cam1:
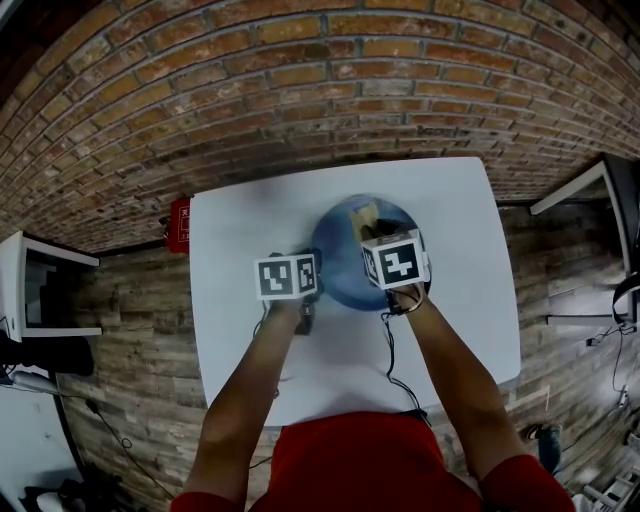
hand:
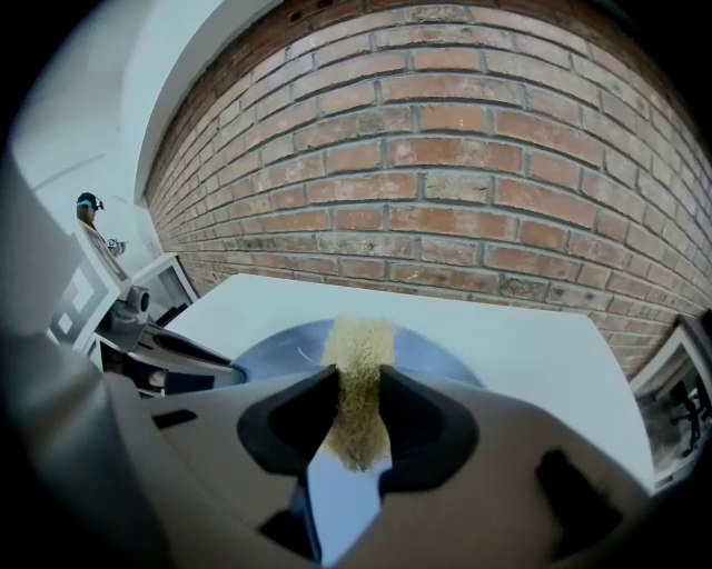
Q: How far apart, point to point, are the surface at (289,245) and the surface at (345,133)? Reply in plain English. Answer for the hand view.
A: Straight-line distance, the surface at (289,245) to the surface at (345,133): 313 mm.
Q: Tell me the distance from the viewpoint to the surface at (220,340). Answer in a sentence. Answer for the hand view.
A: In camera coordinates, the surface at (220,340) has a depth of 223 mm.
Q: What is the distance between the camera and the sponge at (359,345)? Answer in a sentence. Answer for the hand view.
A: The camera's distance to the sponge at (359,345) comes out to 107 mm.
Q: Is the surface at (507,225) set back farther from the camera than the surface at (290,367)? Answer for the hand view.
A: yes
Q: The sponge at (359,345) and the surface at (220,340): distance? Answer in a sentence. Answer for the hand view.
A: The sponge at (359,345) and the surface at (220,340) are 259 mm apart.
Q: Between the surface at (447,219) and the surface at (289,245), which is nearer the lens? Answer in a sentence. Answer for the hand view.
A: In the comparison between the surface at (289,245) and the surface at (447,219), the closer to the camera is the surface at (447,219).
